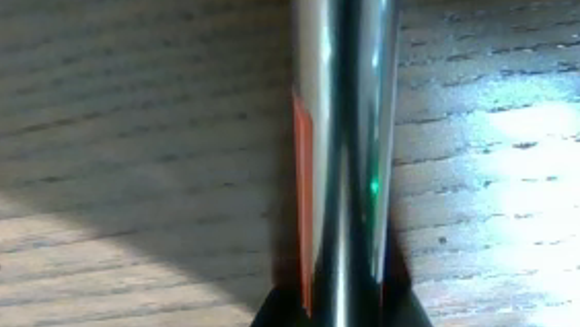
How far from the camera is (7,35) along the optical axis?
0.074 metres

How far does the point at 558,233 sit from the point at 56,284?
7.1 centimetres

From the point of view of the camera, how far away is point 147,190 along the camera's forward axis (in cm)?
8.7

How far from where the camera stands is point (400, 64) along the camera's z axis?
0.230ft

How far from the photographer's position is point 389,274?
9.4cm

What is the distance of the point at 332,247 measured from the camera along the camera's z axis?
0.078 meters

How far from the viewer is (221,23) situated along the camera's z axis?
2.73 inches

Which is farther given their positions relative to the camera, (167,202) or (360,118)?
(167,202)

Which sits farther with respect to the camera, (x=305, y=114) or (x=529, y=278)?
(x=529, y=278)

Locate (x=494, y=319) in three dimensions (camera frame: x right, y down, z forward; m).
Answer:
(0.030, 0.023, 0.099)

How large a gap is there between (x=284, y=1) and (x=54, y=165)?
38 mm

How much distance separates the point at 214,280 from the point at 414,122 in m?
0.040

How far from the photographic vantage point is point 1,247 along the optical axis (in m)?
0.098

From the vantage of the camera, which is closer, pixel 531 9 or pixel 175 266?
pixel 531 9

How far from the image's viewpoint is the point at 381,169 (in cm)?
7.2

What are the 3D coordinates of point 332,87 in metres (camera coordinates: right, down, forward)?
(0.004, -0.007, 0.064)

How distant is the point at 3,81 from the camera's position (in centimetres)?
7.8

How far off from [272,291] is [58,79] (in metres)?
0.039

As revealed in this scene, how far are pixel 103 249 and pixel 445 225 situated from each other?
47 millimetres

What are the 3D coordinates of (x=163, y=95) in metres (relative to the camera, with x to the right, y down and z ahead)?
(-0.014, -0.008, 0.077)

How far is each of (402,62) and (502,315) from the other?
47 millimetres
